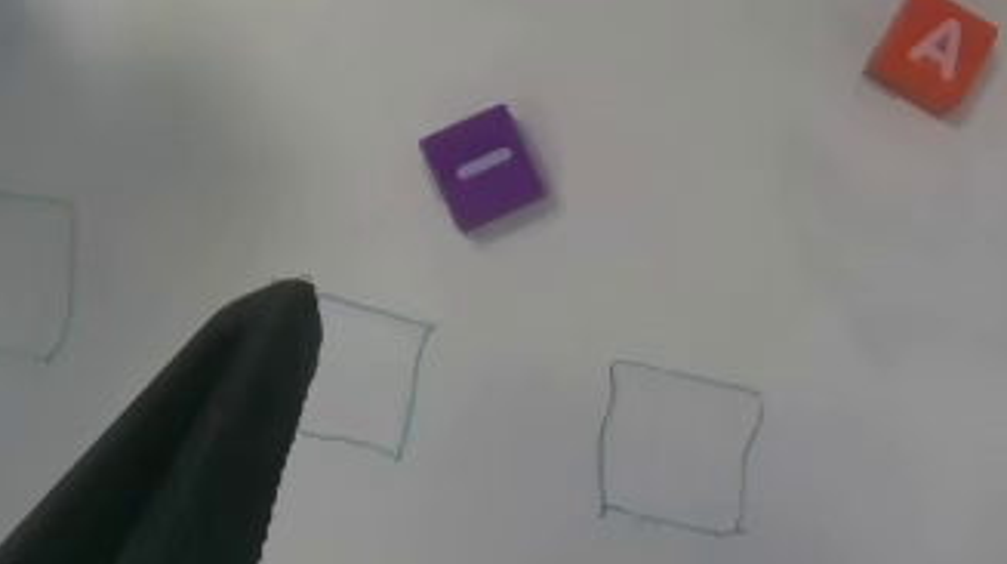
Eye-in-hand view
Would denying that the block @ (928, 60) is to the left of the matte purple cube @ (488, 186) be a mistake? No.
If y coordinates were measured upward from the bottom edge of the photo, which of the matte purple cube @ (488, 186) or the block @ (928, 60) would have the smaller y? The matte purple cube.
